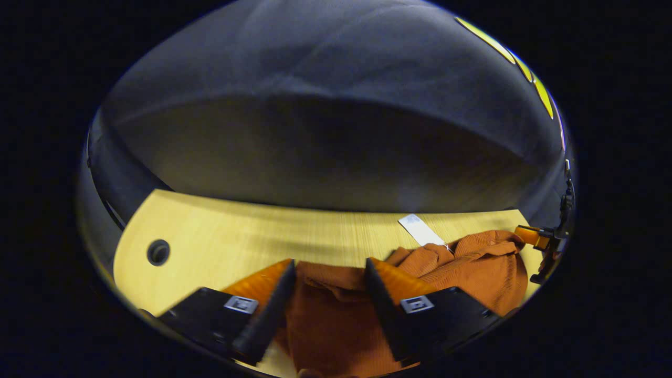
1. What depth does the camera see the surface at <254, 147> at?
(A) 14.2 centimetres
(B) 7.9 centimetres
(A) 14.2 centimetres
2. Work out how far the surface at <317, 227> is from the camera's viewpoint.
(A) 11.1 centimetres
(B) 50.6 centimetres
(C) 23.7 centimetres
(C) 23.7 centimetres
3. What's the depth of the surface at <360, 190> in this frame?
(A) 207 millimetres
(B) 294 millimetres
(A) 207 millimetres
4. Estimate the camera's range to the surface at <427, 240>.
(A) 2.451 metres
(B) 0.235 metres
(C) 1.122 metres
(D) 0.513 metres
(B) 0.235 metres
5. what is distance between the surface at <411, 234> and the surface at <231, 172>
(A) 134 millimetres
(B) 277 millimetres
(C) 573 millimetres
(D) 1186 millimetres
(B) 277 millimetres
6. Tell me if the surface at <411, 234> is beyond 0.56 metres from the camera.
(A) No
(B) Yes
(A) No
